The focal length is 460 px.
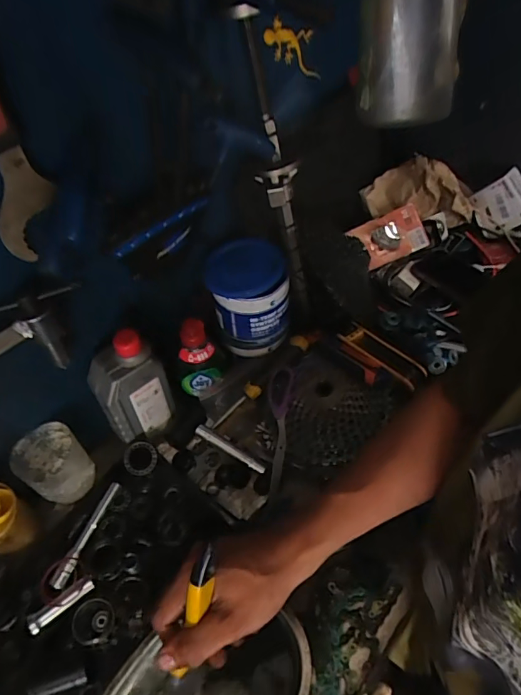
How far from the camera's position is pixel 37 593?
49.0 centimetres

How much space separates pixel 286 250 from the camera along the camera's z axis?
60.9 centimetres

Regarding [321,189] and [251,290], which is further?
[321,189]

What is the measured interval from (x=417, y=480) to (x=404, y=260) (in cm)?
43.3

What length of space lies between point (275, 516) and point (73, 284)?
346 mm

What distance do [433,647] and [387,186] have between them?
2.075 ft

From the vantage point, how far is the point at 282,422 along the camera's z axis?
0.597m

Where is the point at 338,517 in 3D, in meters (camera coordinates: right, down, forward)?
(0.066, 0.145, 0.390)

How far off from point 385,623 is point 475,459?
0.848 feet

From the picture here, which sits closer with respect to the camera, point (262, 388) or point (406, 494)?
point (406, 494)

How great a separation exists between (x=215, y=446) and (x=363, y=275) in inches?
12.19

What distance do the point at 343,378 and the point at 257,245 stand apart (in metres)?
0.206

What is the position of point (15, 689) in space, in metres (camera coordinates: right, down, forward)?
(-0.243, 0.339, 0.454)

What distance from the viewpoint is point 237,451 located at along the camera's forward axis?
600 mm

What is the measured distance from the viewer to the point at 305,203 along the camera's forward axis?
2.439 feet

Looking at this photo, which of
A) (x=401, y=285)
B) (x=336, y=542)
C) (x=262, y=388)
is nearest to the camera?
(x=336, y=542)

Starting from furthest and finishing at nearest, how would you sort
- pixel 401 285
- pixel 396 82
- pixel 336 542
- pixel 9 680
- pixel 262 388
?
pixel 401 285, pixel 262 388, pixel 9 680, pixel 336 542, pixel 396 82

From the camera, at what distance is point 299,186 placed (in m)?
0.695

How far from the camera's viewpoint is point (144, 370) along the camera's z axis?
0.536 metres

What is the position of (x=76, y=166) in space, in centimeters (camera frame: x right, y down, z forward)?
(-18.2, -17.9, 45.1)

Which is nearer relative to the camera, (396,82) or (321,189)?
(396,82)

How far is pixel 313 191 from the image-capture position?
28.50 inches

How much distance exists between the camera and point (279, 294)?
1.858ft
